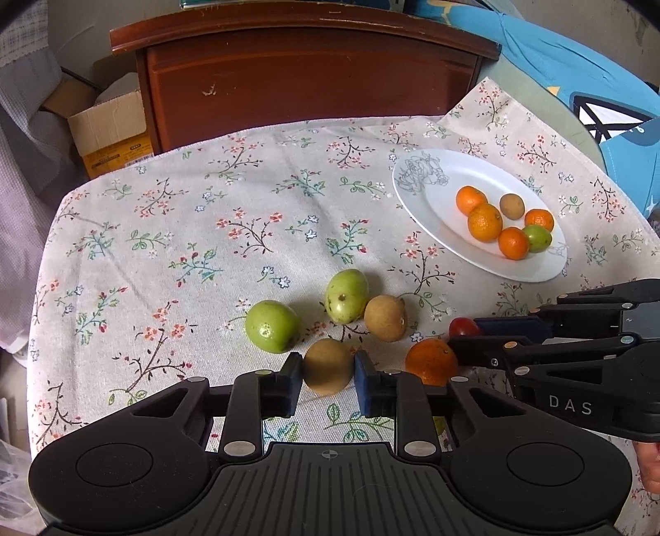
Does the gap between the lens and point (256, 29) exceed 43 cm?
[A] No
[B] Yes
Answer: [A] No
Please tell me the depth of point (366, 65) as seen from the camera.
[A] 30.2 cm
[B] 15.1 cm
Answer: [A] 30.2 cm
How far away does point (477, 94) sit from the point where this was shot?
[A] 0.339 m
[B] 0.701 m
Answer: [A] 0.339 m
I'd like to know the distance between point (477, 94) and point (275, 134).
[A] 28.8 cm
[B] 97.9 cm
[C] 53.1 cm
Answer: [A] 28.8 cm
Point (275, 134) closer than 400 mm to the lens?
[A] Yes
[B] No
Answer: [A] Yes
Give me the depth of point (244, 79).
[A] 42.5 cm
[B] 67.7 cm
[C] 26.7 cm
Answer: [C] 26.7 cm
